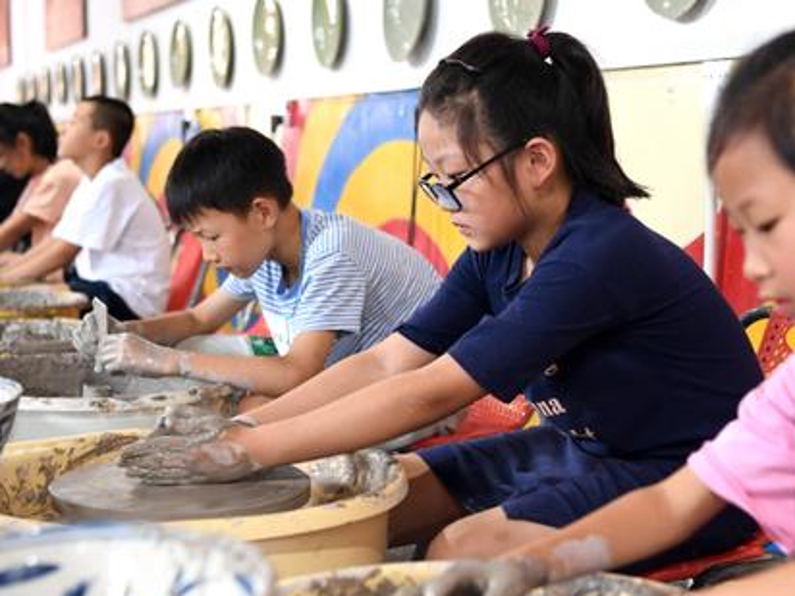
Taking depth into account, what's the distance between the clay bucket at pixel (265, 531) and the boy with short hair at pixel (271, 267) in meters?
0.97 m
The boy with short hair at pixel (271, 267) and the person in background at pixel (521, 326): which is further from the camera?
The boy with short hair
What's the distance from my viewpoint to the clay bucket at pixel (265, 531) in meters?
1.63 m
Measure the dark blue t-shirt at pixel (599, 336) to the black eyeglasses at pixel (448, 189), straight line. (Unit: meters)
0.23 m
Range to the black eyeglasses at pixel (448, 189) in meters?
1.92 m
